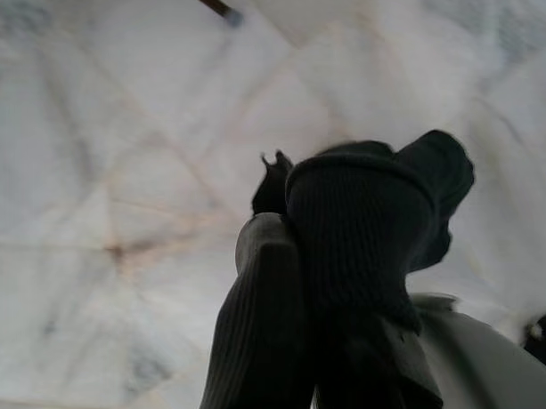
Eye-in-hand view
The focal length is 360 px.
larger camera distance the black garment near (x=369, y=215) or the spot at (x=503, y=52): The spot at (x=503, y=52)
range the black garment near (x=369, y=215) to the spot at (x=52, y=335): 90 centimeters
the spot at (x=20, y=265) distance from lens: 80 centimeters
point-to-point distance the spot at (x=183, y=336)–the spot at (x=139, y=228): 23 centimeters
depth of the spot at (x=139, y=228): 71 centimeters
the spot at (x=167, y=206) camera distance: 70 centimeters
